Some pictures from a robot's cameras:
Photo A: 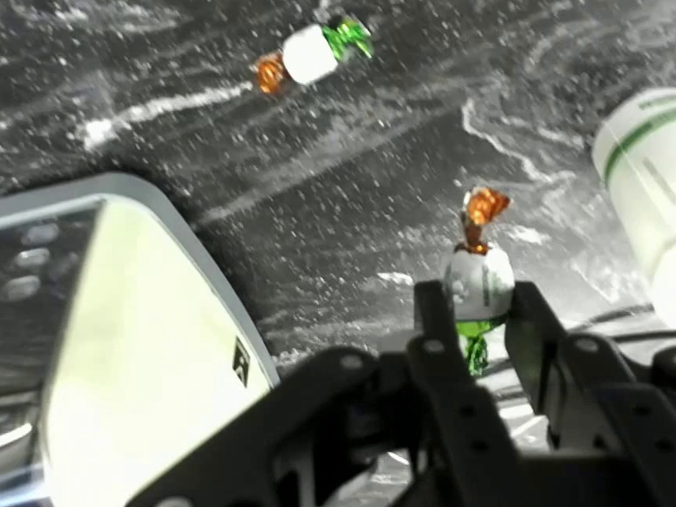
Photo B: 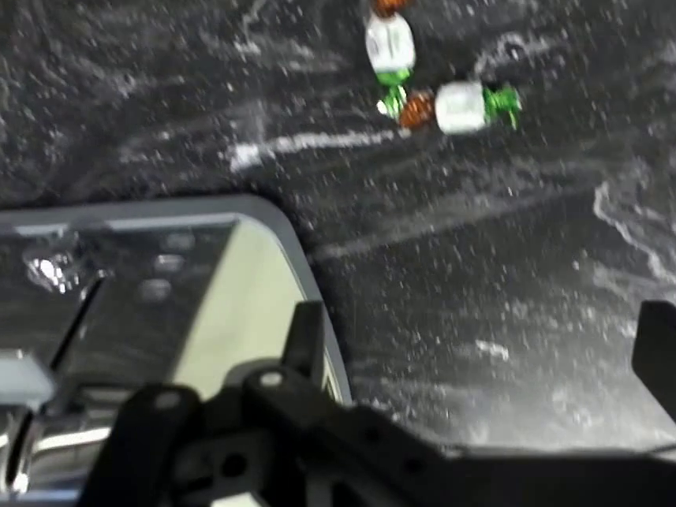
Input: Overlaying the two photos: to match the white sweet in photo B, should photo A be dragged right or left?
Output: right
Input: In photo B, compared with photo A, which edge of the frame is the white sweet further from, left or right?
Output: left
